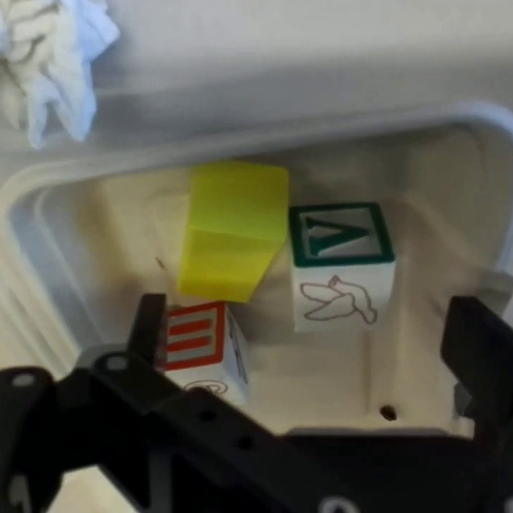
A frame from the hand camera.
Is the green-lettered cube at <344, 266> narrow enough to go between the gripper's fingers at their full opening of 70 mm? yep
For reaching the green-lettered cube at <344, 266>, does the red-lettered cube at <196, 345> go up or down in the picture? up
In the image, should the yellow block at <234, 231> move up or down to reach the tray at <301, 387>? down
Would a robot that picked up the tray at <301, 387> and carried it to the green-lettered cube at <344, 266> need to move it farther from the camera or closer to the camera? closer
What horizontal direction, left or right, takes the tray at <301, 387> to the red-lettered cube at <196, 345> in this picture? left
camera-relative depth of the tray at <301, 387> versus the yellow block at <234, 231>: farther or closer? farther
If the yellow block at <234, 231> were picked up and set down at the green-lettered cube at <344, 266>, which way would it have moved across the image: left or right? right
